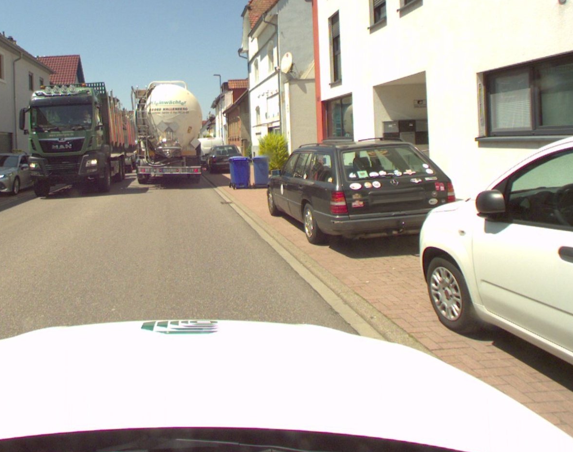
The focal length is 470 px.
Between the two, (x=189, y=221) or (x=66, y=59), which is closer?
(x=189, y=221)

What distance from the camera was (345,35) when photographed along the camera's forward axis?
13858mm

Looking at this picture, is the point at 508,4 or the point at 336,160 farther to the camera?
the point at 508,4

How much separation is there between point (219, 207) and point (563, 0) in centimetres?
724

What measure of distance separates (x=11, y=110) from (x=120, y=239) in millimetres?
19385

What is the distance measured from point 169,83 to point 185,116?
1.37m

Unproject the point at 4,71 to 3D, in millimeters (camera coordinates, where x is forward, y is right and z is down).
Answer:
(20243, -14072, -7442)

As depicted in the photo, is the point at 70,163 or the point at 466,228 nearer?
the point at 466,228

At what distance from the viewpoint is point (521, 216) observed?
336 cm

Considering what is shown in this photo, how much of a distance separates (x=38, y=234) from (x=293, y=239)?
4.40 meters

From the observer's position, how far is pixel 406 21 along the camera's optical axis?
1042cm

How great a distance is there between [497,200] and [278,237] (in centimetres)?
455

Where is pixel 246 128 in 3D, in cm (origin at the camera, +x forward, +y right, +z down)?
(3600, -318, -740)

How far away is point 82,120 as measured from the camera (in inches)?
575

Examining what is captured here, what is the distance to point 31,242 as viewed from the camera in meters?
6.99

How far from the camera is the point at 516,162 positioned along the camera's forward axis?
3382 millimetres

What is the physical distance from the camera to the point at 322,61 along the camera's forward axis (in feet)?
53.2

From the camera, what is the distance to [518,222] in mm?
3335

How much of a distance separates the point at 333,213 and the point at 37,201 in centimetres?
1051

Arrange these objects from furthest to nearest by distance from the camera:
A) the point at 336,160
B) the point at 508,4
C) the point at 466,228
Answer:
the point at 508,4 → the point at 336,160 → the point at 466,228

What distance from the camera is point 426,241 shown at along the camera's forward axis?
13.9 feet

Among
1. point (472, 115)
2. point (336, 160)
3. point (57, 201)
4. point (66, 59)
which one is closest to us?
point (336, 160)

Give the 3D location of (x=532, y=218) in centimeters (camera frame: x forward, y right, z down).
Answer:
(326, 140, -8)
